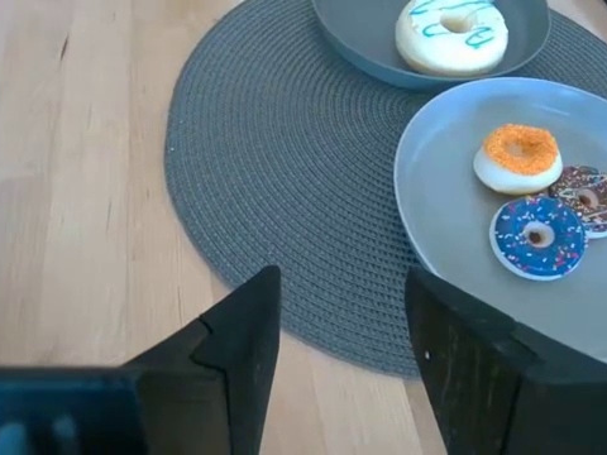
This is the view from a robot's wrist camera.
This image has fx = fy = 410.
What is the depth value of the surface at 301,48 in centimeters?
approximately 32.9 centimetres
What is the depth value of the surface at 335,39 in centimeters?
approximately 30.3 centimetres
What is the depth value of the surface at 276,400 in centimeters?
approximately 20.4 centimetres
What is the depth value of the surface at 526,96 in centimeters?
approximately 28.7 centimetres
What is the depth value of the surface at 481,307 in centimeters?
approximately 8.1 centimetres
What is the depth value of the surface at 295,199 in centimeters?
approximately 26.0 centimetres
